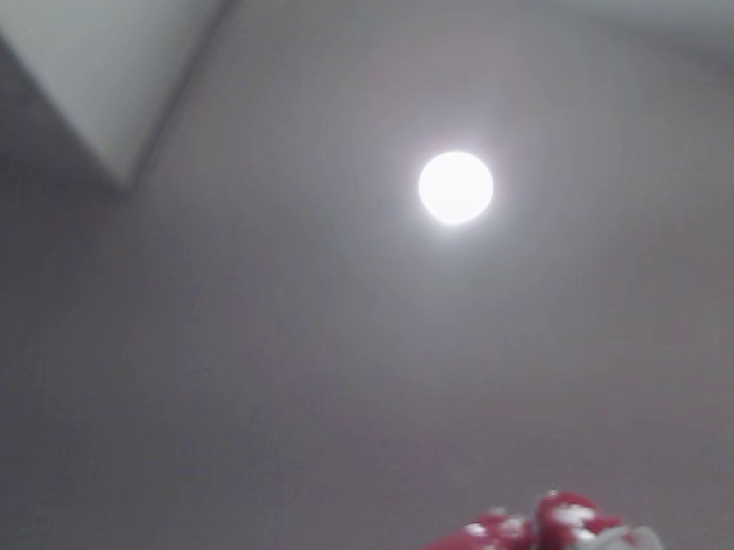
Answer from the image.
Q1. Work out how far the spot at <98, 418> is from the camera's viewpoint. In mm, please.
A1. The camera is separated from the spot at <98, 418> by 413 mm.

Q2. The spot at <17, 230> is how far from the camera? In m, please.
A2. In this image, the depth of the spot at <17, 230> is roughly 0.436 m.

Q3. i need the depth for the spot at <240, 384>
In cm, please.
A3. The distance from the camera to the spot at <240, 384> is 41.5 cm.

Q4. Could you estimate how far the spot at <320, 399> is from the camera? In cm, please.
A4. In this image, the depth of the spot at <320, 399> is roughly 41.3 cm.

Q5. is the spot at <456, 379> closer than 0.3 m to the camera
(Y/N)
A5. N

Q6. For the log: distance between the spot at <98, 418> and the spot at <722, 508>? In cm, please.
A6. Straight-line distance, the spot at <98, 418> to the spot at <722, 508>: 31.0 cm.

